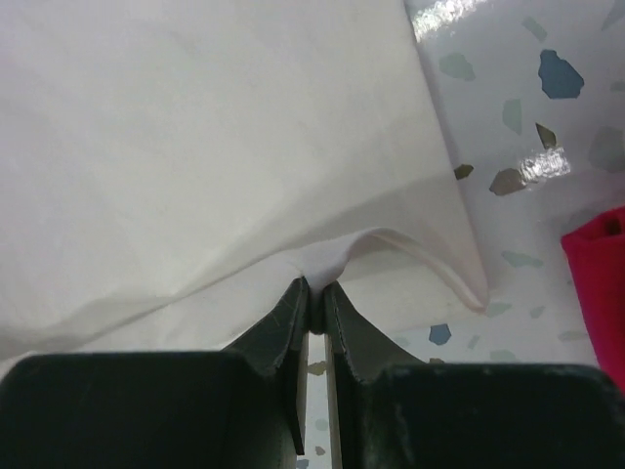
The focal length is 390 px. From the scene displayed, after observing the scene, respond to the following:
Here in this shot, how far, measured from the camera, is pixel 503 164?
168 millimetres

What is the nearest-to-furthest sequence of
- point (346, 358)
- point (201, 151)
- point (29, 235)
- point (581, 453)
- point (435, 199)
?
point (581, 453) < point (346, 358) < point (435, 199) < point (201, 151) < point (29, 235)

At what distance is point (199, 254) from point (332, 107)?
0.434 ft

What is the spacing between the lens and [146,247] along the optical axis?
0.878ft

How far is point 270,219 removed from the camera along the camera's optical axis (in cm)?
22.2

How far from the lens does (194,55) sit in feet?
0.64

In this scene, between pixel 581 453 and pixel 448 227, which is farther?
pixel 448 227

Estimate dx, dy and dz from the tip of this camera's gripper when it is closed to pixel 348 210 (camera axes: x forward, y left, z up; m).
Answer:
(0.054, -0.016, 0.034)

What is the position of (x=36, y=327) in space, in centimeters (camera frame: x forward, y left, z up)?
(36.9, 27.6, -8.5)

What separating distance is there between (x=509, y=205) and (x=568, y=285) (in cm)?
5.0

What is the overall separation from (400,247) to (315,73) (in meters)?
0.10

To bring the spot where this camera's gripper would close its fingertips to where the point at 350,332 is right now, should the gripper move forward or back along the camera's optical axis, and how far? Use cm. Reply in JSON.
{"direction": "back", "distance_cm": 6.0}

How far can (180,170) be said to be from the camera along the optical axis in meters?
0.23

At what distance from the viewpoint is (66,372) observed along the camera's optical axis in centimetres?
3.3

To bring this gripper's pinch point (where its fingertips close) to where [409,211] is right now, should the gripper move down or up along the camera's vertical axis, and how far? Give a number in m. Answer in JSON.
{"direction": "up", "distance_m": 0.032}

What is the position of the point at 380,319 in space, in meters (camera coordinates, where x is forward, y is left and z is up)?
(0.227, -0.035, -0.046)

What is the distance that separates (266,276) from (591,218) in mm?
173

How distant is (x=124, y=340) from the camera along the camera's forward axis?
0.32 metres

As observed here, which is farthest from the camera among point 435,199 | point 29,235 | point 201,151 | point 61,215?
point 29,235

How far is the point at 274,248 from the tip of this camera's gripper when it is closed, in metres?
0.09

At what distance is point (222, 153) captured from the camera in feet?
0.70

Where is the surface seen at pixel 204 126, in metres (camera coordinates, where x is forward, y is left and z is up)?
(0.211, 0.064, 0.063)

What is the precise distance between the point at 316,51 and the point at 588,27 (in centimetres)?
10.6

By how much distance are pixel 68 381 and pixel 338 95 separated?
17.0 cm

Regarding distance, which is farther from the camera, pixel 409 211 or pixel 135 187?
pixel 135 187

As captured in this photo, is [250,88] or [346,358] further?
[250,88]

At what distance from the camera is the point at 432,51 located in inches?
6.25
